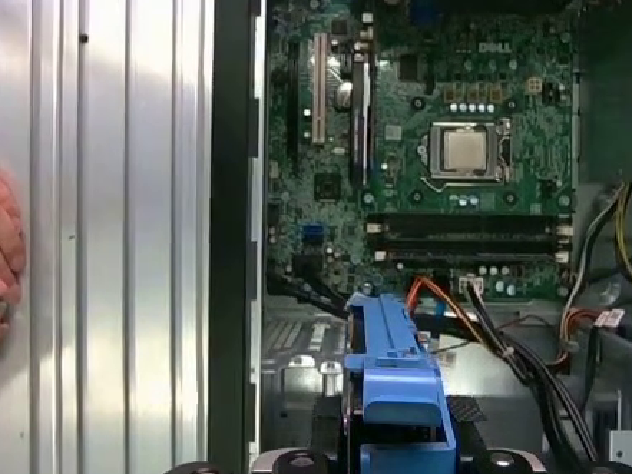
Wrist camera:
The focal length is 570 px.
Estimate how far from the lens the motherboard at (x=452, y=141) is. Round it. Reply in plain English.
=> I'd estimate 17 in.
What's the camera's distance to pixel (x=320, y=440)? Round it. Reply in plain English.
=> Its depth is about 5 in.
Which is closer to the camera if you compare pixel (x=257, y=341) and pixel (x=549, y=32)? Reply in plain English.
=> I'd say pixel (x=257, y=341).
How far is pixel (x=63, y=454) beyond pixel (x=221, y=179) as seen from the camera? Round it. Reply in plain English.
=> 8 in, approximately.
